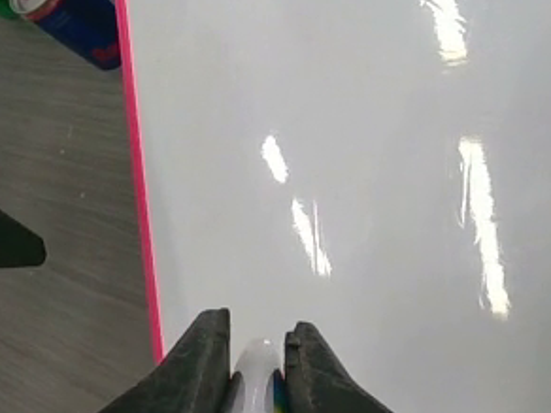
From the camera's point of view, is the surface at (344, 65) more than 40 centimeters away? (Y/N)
N

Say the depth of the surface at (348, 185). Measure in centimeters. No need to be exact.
About 26 centimeters from the camera.

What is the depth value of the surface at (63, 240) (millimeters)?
Close to 556 millimeters.

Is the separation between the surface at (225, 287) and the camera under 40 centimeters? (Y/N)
Y

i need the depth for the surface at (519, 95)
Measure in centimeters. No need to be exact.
I'd estimate 22 centimeters.

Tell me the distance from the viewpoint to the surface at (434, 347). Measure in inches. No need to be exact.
It's 10 inches away.

